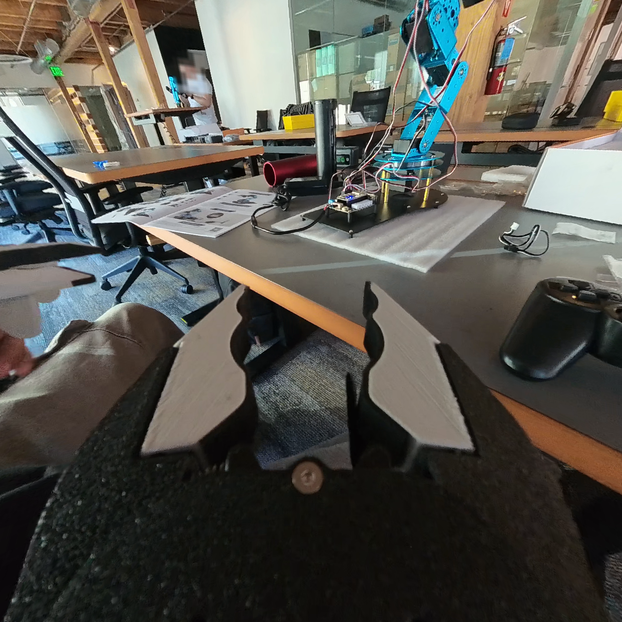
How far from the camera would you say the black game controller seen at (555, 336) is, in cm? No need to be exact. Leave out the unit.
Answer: 17
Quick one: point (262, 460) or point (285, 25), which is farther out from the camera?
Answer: point (285, 25)
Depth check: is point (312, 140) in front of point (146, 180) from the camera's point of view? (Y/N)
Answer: N
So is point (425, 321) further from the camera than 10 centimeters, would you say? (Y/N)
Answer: Y
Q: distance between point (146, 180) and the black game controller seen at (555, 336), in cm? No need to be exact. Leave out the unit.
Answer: 127
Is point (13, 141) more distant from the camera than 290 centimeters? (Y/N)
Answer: N
